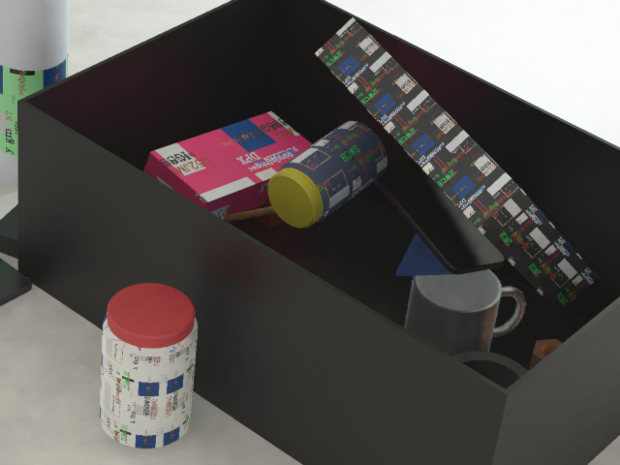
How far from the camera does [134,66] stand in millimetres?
1829

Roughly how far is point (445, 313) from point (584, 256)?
0.687ft

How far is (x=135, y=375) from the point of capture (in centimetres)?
158.8

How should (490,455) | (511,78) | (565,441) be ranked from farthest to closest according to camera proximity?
1. (511,78)
2. (565,441)
3. (490,455)

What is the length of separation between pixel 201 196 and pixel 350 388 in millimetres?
315

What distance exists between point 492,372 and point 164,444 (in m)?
0.342

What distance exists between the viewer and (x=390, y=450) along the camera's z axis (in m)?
1.559

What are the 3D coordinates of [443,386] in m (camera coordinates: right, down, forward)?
(0.115, 0.132, 1.478)

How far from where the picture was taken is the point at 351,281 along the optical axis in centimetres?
188.7

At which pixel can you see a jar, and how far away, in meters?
(147, 365), 1.580 meters

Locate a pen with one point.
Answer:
(249,214)

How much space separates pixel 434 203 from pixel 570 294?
19.6 cm

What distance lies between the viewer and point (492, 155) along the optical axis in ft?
6.126

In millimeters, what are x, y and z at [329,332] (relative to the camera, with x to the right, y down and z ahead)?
(18, 90, 1547)

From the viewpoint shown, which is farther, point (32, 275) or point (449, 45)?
point (449, 45)

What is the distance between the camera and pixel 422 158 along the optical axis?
5.143ft

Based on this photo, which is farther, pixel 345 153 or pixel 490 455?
pixel 345 153

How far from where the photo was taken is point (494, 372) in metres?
1.734

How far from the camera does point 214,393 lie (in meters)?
1.701
